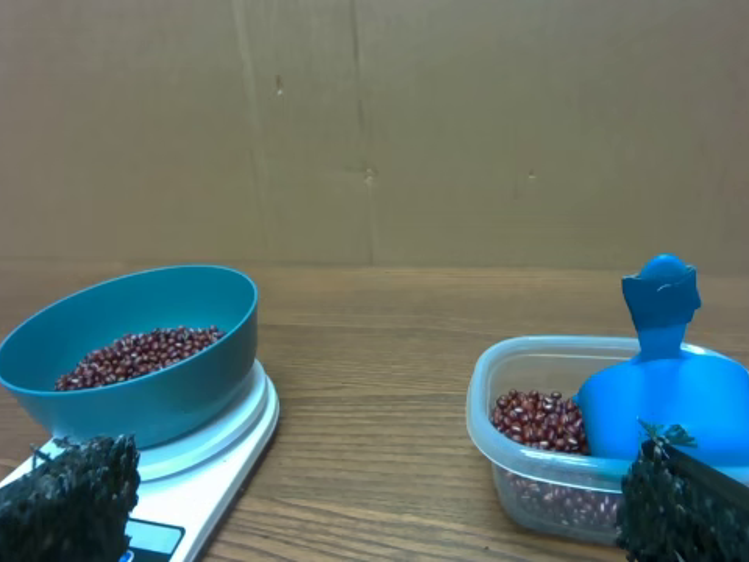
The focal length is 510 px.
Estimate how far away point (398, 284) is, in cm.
60.0
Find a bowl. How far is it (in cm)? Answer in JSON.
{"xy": [153, 406], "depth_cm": 29.1}
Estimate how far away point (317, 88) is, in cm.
58.5
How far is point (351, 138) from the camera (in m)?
0.60
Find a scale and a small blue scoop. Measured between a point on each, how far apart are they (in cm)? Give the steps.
Scale: at (195, 469), depth: about 31.8 cm
Small blue scoop: at (674, 387), depth: about 23.9 cm
Offset in the image plane: about 26.6 cm
Depth offset = 31.8 - 23.9 = 7.9 cm
Straight-line distance = sqrt(offset in the image plane^2 + depth offset^2) = sqrt(26.6^2 + 7.9^2) = 27.7 cm
